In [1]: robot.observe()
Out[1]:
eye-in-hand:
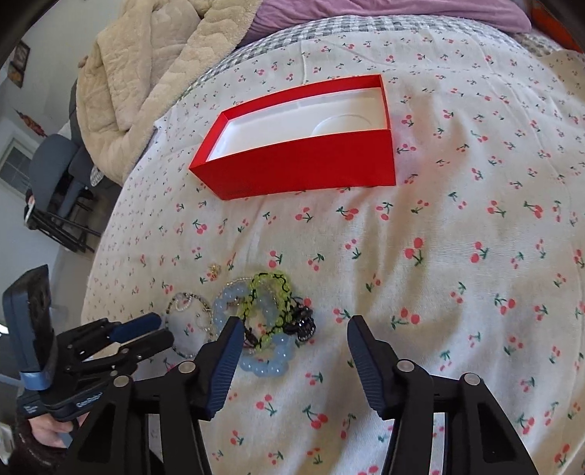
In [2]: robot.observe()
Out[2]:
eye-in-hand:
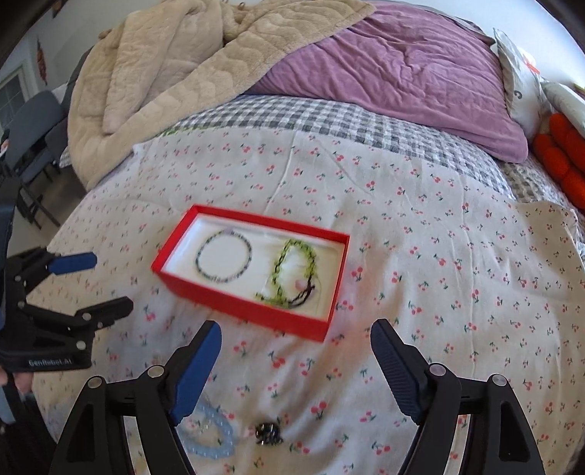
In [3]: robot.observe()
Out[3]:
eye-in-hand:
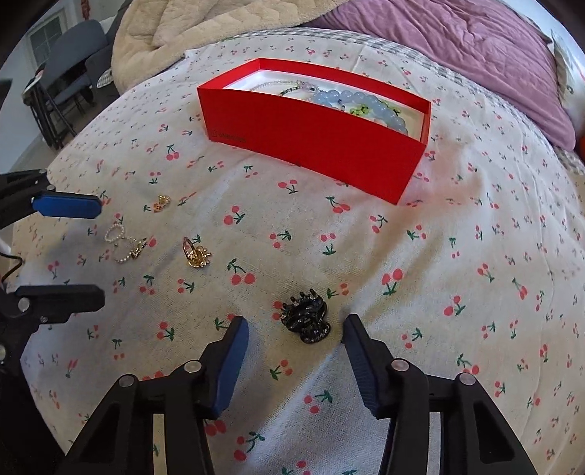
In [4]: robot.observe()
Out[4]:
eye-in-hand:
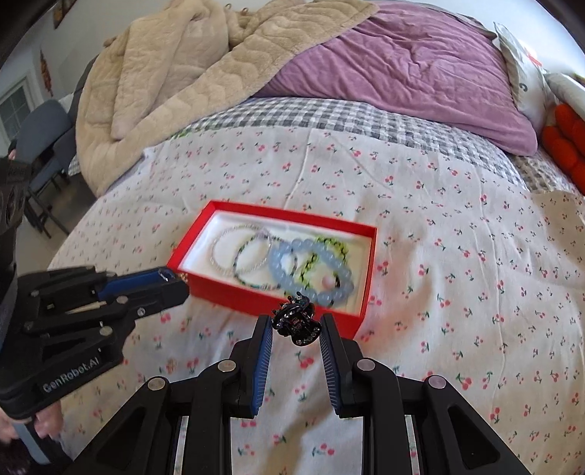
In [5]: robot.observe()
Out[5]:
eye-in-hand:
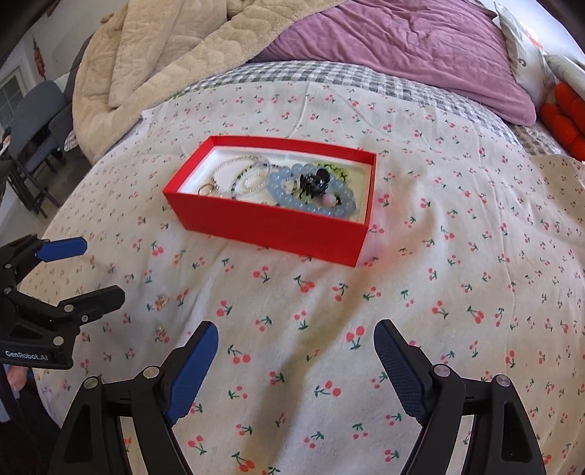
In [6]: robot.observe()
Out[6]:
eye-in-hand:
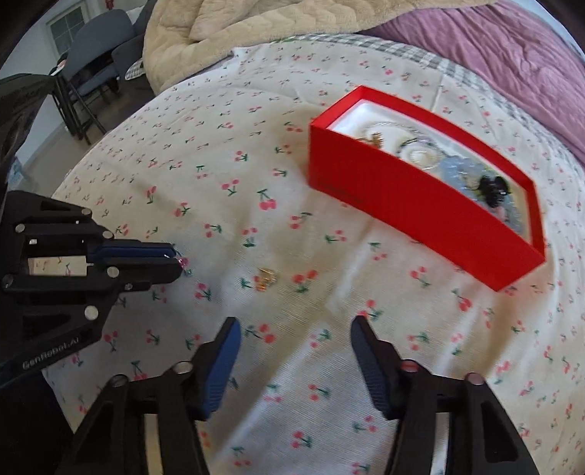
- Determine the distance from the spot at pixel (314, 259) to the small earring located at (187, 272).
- Approx. 8.3 centimeters
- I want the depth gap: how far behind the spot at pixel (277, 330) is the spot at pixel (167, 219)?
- Approx. 4.3 centimeters
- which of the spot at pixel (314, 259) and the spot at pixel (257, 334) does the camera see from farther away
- The spot at pixel (314, 259)
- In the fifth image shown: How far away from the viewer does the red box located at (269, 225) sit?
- Approx. 18.1 centimeters
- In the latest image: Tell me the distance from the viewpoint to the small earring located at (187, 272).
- Approx. 14.5 centimeters
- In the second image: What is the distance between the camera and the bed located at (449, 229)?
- Approx. 26.8 centimeters
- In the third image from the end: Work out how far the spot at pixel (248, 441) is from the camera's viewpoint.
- Approx. 13.7 centimeters
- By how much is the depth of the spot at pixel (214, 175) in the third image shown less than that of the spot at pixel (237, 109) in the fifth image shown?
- 18.7 centimeters
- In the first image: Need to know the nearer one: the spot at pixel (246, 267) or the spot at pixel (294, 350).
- The spot at pixel (294, 350)
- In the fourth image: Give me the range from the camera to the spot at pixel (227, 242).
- Approx. 23.4 centimeters
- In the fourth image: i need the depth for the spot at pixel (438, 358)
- Approx. 16.1 centimeters
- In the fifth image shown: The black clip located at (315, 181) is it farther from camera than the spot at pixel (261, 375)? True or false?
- True
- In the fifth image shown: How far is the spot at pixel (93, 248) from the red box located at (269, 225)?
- Approx. 24.2 centimeters
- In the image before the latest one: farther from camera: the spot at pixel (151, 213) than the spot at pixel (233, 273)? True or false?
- True
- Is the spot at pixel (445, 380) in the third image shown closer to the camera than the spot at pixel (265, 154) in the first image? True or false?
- True
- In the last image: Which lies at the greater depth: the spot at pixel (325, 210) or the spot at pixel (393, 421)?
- The spot at pixel (325, 210)
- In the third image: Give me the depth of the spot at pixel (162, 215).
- Approx. 15.3 centimeters
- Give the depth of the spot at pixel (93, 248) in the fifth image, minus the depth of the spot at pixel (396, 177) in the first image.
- 5.0 centimeters
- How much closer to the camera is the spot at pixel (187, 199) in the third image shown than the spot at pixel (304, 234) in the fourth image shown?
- 6.8 centimeters
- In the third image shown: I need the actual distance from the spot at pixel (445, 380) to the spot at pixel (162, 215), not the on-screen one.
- Approx. 18.9 centimeters
